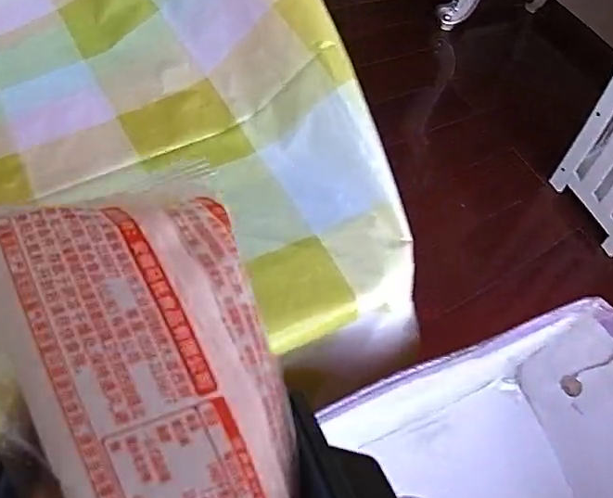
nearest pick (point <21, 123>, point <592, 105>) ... Point <21, 123>.
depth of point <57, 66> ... 305mm.
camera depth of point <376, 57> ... 1355mm.
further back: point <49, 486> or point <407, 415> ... Point <407, 415>.
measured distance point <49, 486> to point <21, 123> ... 253mm.
